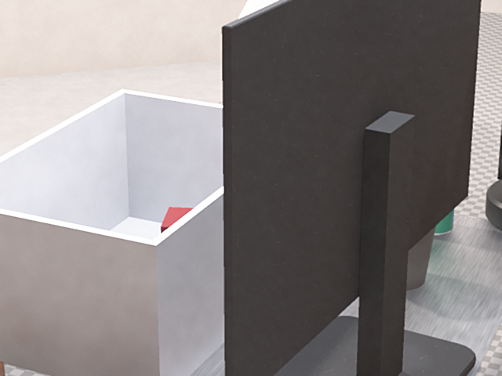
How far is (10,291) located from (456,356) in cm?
45.4

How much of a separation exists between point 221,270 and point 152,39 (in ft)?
10.540

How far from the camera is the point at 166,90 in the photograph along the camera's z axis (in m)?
4.306

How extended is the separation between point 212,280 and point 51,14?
316.9cm

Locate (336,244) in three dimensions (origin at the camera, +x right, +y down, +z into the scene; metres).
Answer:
(0.076, 0.051, 1.196)

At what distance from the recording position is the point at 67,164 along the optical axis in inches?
61.01

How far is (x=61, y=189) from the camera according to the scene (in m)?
1.546

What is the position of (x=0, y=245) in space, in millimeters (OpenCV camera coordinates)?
(-246, 57, 1314)

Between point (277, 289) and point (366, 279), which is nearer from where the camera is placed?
point (277, 289)

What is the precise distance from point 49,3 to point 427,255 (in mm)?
3066

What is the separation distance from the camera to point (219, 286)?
1375 millimetres

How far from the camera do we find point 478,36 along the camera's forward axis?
55.98 inches

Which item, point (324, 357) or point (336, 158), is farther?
point (324, 357)

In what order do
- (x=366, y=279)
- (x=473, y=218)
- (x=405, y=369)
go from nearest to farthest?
(x=366, y=279) → (x=405, y=369) → (x=473, y=218)

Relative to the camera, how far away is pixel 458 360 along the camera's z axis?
4.442 feet

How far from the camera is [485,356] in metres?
1.382

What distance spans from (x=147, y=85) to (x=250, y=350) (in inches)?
130.54

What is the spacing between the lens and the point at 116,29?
4471 mm

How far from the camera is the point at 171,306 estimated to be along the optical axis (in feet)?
4.203

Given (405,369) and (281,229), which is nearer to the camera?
(281,229)

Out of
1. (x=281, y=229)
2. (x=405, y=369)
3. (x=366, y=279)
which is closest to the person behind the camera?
(x=281, y=229)

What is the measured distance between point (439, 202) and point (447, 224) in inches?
9.55

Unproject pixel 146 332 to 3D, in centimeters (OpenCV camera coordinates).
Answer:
(-9.9, 13.7, 127.2)
